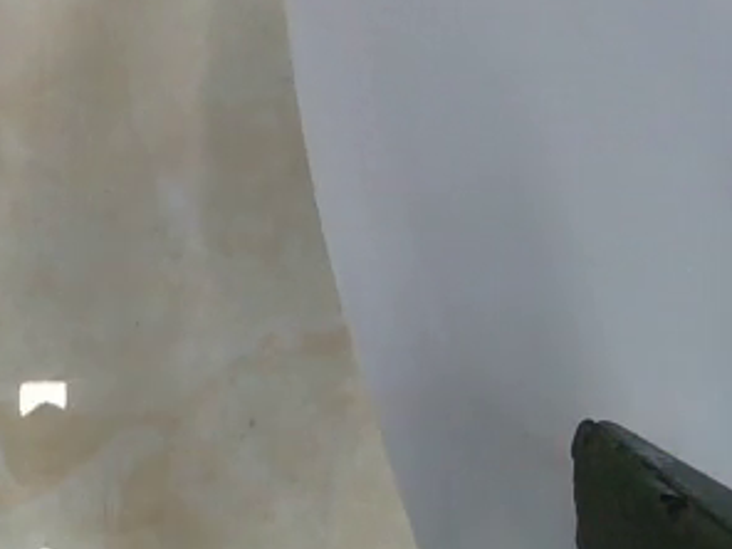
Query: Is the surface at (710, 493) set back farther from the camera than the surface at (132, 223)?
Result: no
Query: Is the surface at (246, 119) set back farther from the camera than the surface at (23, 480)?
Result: yes
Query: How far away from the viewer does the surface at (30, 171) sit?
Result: roughly 11.2 in
